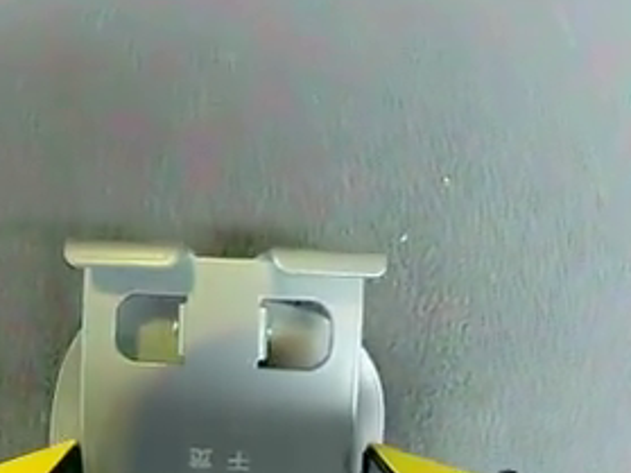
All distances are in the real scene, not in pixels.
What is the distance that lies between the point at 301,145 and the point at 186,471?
0.08 m

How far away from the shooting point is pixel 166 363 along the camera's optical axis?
0.299 feet

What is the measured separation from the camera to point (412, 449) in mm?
116

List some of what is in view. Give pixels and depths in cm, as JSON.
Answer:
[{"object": "metal phone stand", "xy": [215, 446], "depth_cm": 9.0}]

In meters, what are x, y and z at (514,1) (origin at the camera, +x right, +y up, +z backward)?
(0.072, 0.081, -0.141)

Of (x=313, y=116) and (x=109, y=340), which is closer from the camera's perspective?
(x=109, y=340)

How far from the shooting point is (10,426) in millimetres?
96

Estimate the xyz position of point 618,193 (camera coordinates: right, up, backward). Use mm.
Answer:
(105, 17, -140)

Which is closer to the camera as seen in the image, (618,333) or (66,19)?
(66,19)

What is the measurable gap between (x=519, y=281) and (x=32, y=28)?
0.15 metres

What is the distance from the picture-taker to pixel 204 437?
89 mm

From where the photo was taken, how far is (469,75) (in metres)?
0.13

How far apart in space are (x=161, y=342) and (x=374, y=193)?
0.06m

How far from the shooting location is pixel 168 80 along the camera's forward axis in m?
0.12

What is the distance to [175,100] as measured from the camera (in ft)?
0.38

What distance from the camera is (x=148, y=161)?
112mm

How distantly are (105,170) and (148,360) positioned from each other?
0.05 metres

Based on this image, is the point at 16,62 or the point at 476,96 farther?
the point at 476,96
